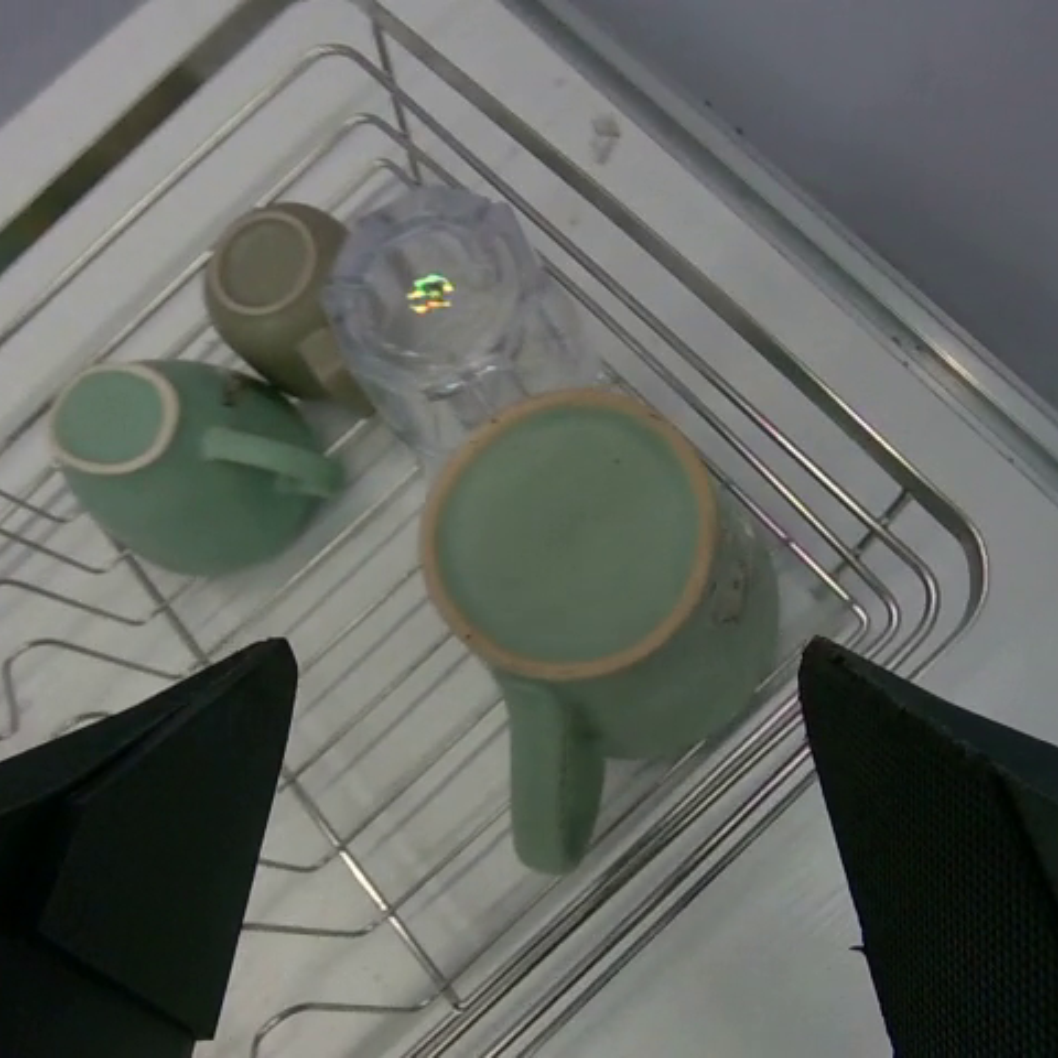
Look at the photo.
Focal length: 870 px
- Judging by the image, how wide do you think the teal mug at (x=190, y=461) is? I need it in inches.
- 3.6 inches
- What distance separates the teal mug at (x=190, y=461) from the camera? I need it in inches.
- 11.6 inches
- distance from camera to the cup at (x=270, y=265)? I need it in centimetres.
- 30.5 centimetres
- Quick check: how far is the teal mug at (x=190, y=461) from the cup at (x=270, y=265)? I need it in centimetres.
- 7.5 centimetres
